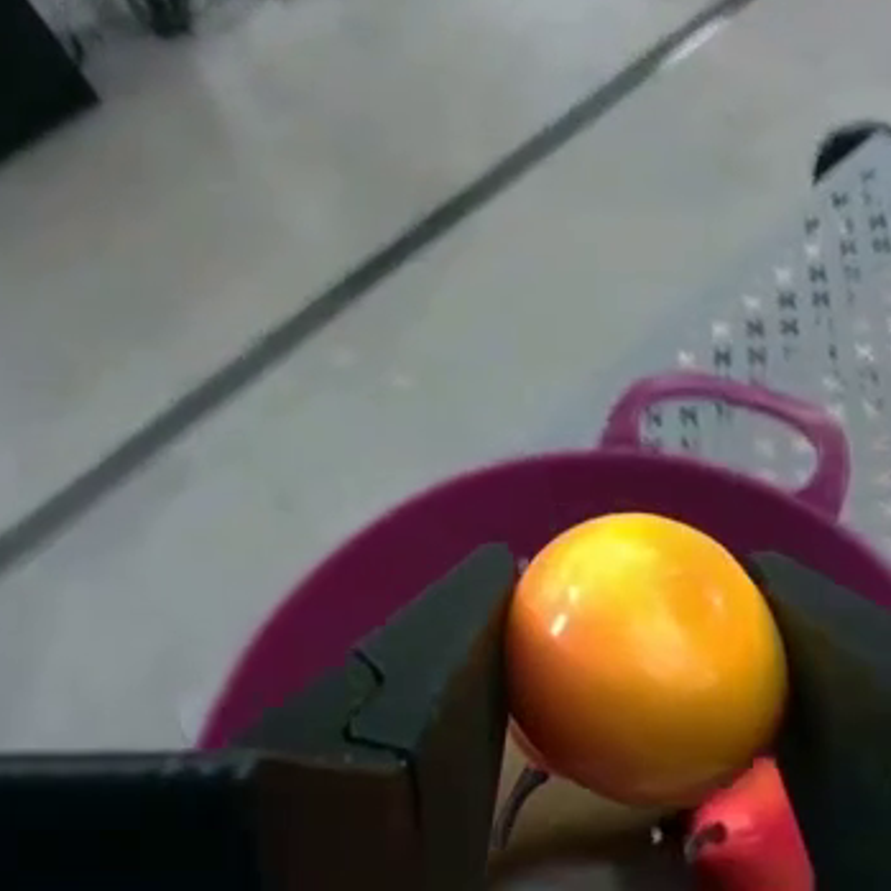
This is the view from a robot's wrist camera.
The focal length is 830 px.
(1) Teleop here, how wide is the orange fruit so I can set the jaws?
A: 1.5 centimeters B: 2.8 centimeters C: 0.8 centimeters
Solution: B: 2.8 centimeters
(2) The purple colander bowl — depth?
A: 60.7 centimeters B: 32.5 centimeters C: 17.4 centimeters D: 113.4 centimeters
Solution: C: 17.4 centimeters
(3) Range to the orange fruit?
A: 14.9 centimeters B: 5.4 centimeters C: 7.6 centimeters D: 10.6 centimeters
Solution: C: 7.6 centimeters
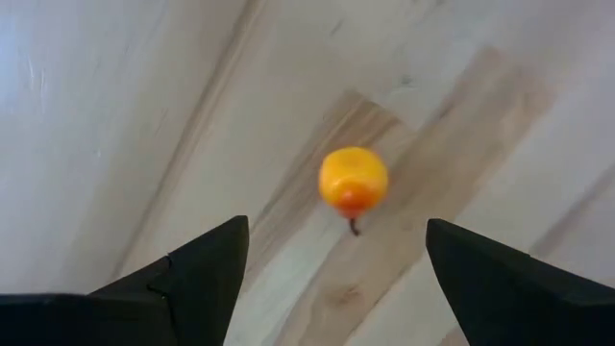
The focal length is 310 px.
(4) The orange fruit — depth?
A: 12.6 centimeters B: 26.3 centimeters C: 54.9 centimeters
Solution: A: 12.6 centimeters
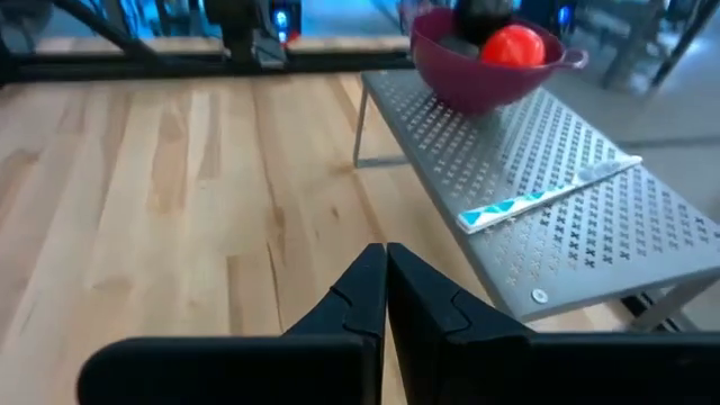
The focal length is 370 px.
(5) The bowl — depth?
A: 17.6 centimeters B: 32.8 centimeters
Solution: B: 32.8 centimeters
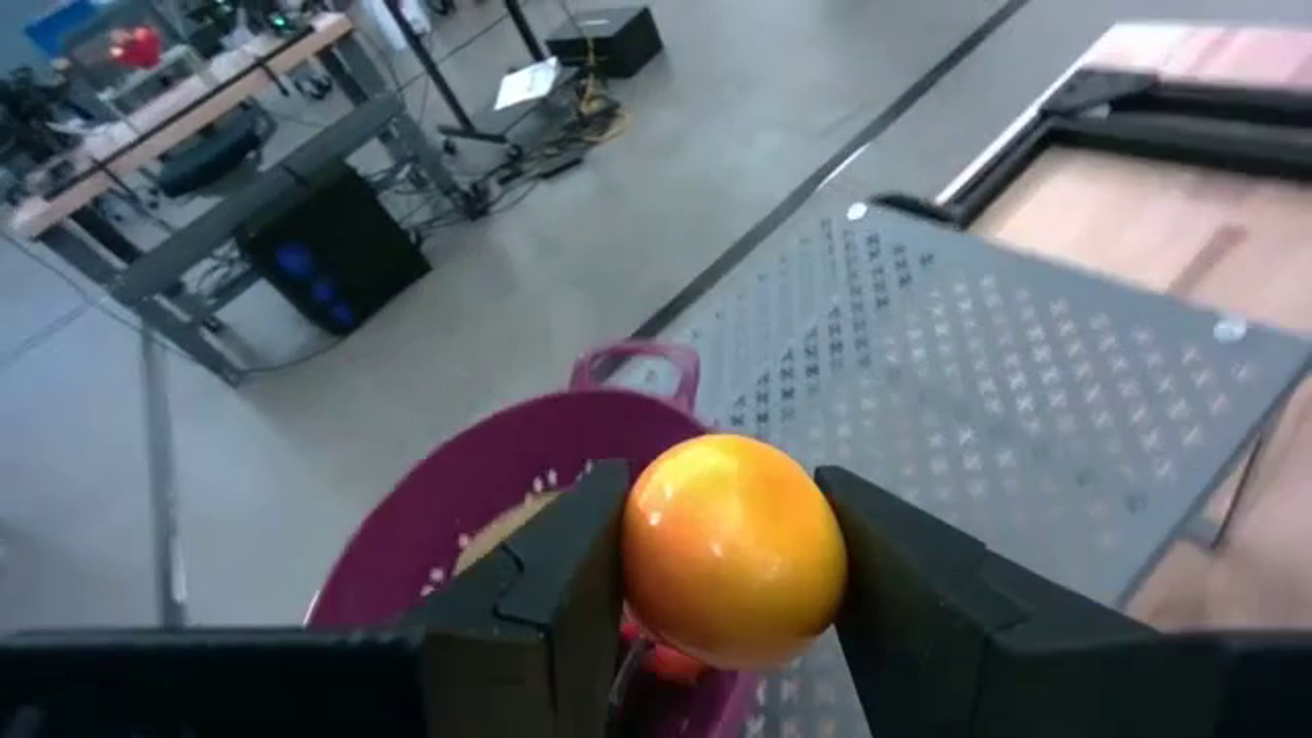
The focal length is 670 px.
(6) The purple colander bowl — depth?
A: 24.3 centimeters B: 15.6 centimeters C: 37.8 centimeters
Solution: A: 24.3 centimeters
